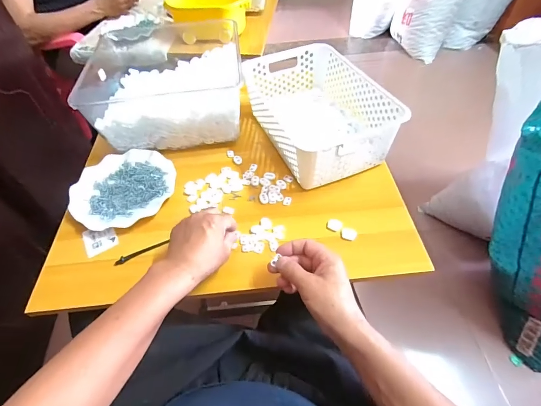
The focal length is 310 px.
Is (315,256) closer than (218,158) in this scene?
Yes

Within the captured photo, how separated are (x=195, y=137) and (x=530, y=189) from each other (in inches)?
26.44

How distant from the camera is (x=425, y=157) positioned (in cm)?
198.0

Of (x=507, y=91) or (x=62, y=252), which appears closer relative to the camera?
(x=62, y=252)

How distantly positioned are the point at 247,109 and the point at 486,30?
1.824 m

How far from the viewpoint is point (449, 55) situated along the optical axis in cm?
176.9

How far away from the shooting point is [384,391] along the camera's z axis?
1.083ft

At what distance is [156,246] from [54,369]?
0.770 ft

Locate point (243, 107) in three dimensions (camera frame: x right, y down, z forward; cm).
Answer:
(-6.3, -21.9, 72.4)

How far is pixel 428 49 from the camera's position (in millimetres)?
1727

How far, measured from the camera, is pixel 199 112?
58.5 cm

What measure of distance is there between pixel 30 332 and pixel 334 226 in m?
0.742

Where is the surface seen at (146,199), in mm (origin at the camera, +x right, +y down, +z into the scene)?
(-220, -7, 559)

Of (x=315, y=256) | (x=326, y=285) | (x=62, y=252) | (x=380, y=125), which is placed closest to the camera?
(x=326, y=285)

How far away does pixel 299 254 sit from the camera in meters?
0.425

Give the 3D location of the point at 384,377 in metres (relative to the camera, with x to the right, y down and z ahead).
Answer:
(0.119, 0.182, 0.329)

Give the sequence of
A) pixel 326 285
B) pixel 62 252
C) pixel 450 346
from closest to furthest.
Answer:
pixel 326 285
pixel 62 252
pixel 450 346

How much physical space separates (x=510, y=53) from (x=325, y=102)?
0.498 m

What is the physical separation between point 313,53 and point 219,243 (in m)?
0.493

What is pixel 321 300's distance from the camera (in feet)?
1.193

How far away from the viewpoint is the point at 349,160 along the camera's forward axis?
0.529 metres

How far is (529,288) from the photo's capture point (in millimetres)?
750

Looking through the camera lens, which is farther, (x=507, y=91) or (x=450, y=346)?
(x=450, y=346)
